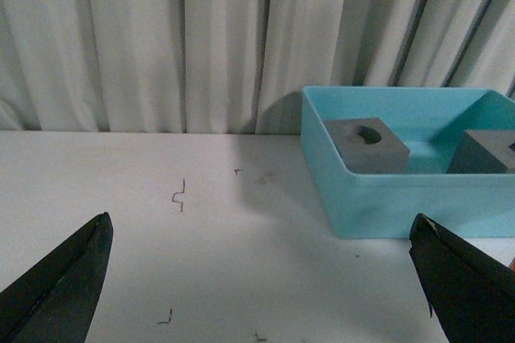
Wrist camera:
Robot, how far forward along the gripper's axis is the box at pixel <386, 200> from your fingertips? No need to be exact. Roughly 24 cm
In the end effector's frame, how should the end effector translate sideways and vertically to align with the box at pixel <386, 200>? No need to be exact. Right 17 cm, down 19 cm
